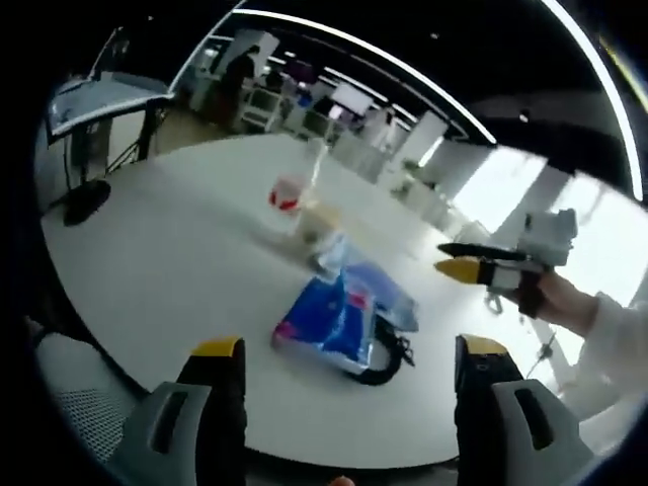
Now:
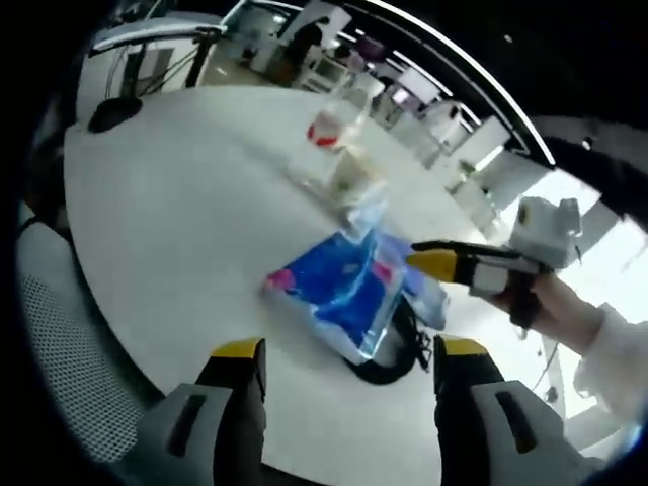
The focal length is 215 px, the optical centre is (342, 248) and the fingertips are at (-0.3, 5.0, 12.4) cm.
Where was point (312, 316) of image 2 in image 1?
[319, 351]
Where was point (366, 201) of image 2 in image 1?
[331, 245]
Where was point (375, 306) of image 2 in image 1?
[359, 329]
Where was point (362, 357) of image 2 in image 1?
[361, 368]
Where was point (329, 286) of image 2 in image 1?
[323, 324]
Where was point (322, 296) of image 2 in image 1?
[320, 335]
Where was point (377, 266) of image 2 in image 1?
[352, 297]
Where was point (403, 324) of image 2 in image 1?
[384, 335]
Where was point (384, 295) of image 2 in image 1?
[363, 318]
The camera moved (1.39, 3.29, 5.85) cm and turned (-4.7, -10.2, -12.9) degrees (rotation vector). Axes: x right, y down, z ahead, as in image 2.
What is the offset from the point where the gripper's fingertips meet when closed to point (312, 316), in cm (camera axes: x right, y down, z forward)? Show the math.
Same point in image 1: (319, 351)
Lens distortion: too large to triangulate
Depth ~ 14.4 cm
Right of the camera ~ -2.1 cm
Down from the camera ~ 4.8 cm
Offset = (right, down, depth) - fingertips = (-2.1, 4.8, 14.4) - (-0.3, 5.0, 12.4) = (-1.8, -0.2, 2.0) cm
Would closing now pinch that exact spot? no
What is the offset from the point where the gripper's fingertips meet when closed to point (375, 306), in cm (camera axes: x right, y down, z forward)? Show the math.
Same point in image 1: (359, 329)
Lens distortion: too large to triangulate
Depth ~ 18.9 cm
Right of the camera ~ 2.9 cm
Down from the camera ~ 5.3 cm
Offset = (right, down, depth) - fingertips = (2.9, 5.3, 18.9) - (-0.3, 5.0, 12.4) = (3.2, 0.3, 6.5) cm
Would closing now pinch that exact spot? no
